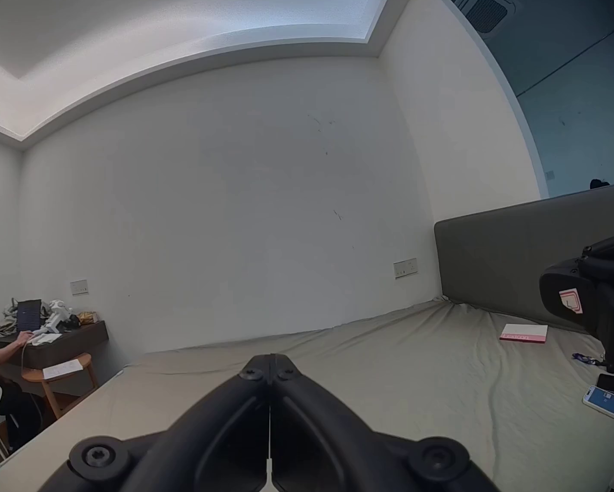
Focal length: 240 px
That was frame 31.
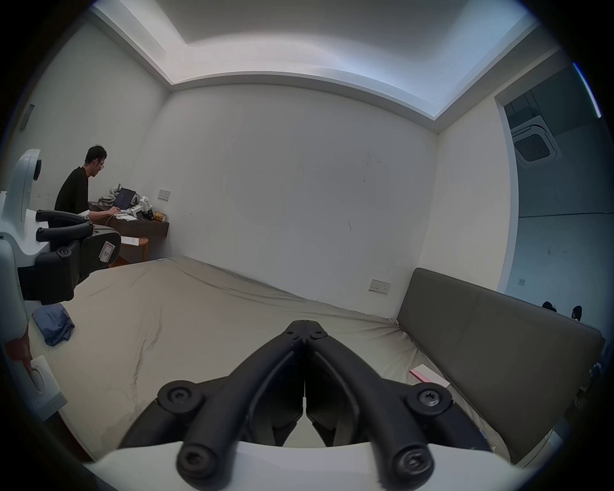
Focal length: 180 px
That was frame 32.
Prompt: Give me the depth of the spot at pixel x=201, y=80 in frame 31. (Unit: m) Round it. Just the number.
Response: 1.3

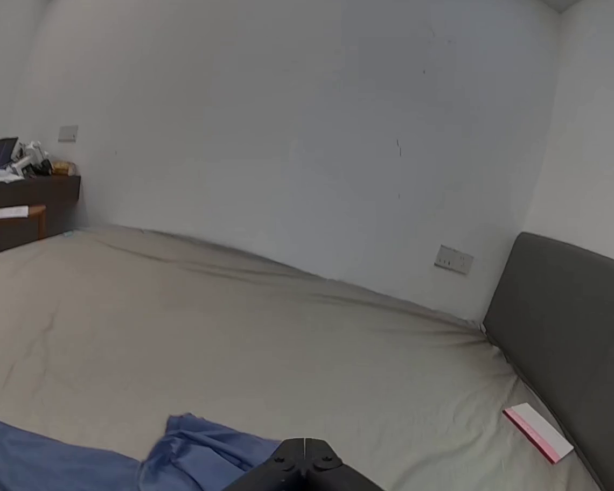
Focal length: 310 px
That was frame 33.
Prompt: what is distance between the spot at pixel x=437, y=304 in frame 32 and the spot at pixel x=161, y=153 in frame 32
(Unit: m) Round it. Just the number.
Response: 2.8

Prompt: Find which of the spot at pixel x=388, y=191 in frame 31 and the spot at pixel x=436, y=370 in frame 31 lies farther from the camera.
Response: spot at pixel x=388, y=191 in frame 31

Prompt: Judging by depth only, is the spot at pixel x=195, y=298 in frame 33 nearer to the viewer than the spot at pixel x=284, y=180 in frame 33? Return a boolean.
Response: True

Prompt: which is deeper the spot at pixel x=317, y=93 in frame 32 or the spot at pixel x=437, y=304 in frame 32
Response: spot at pixel x=317, y=93 in frame 32

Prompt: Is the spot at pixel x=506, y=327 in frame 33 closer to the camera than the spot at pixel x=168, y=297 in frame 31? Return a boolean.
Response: True

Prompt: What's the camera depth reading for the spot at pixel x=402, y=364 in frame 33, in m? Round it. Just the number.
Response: 0.8

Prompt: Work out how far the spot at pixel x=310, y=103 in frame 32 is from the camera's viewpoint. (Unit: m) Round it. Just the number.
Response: 1.3

